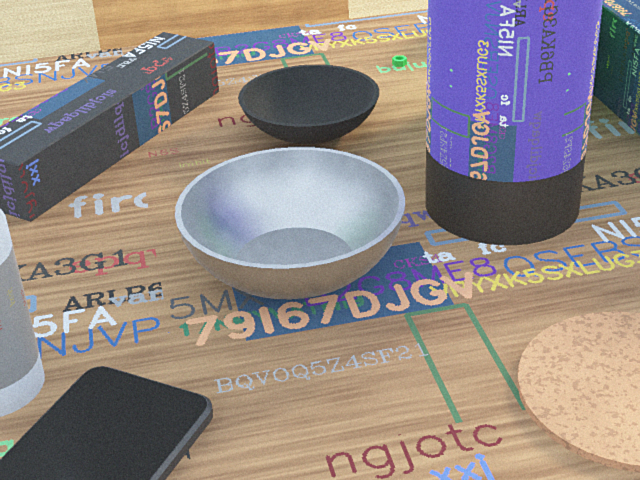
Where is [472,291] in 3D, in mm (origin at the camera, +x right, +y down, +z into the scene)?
(78, 26, 535)

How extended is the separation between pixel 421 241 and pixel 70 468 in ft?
0.765

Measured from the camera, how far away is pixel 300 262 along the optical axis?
0.556m

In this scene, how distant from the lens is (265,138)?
68.3 cm

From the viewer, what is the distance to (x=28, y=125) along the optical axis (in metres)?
0.627

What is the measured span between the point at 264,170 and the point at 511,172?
13.8 centimetres

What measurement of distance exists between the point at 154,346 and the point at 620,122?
1.144 ft

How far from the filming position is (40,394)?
1.585ft

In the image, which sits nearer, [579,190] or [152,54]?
[579,190]

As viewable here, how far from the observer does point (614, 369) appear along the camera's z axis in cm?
47.4

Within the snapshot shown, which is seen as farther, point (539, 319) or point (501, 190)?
point (501, 190)

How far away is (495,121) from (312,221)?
119 mm

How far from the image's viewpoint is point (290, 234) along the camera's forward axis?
1.899 feet

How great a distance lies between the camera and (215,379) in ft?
1.596

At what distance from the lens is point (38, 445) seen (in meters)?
0.444

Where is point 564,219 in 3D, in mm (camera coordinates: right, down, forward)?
(133, -11, 571)

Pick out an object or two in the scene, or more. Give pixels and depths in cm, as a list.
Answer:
- box (101,121): 64.0 cm

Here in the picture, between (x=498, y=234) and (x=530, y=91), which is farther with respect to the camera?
(x=498, y=234)
